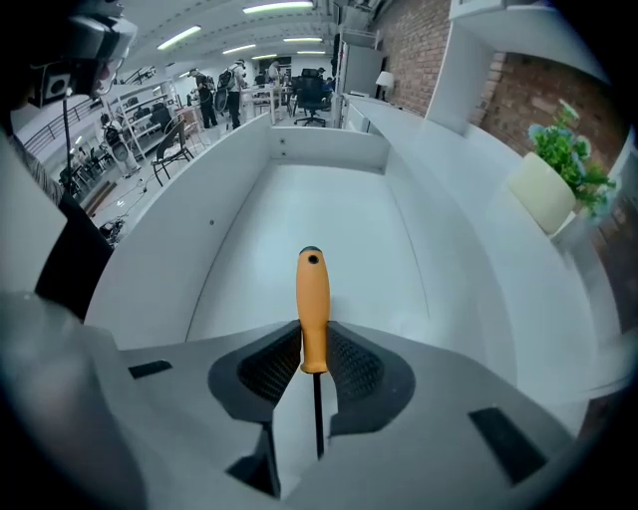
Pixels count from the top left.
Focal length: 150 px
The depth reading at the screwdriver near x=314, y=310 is 113 millimeters.
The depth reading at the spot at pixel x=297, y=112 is 3069 millimeters.
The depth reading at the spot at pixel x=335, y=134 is 290 millimeters.
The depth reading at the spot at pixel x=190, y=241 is 140 millimeters.
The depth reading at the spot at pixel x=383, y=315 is 151 millimeters.
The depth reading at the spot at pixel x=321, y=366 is 103 millimeters.
